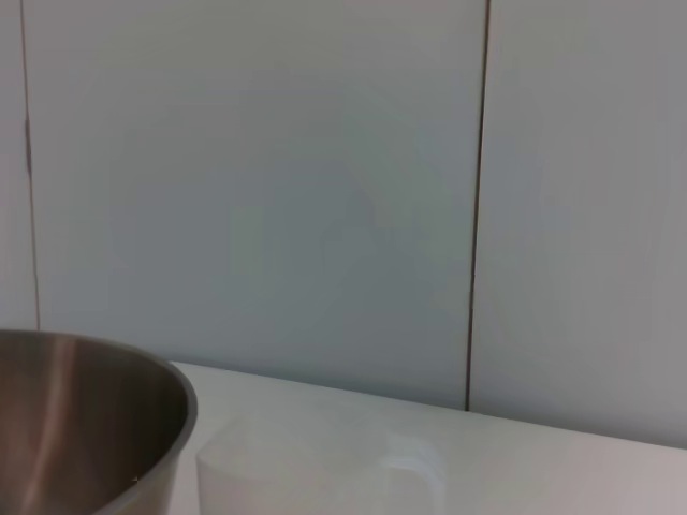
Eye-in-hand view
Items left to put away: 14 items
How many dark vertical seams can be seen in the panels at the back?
Two seams.
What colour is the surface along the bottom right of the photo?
The surface there is white.
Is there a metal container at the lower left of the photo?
Yes, a round metal container is partly in view at the lower left.
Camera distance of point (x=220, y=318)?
Around 53.1 cm.
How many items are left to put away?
14 items.
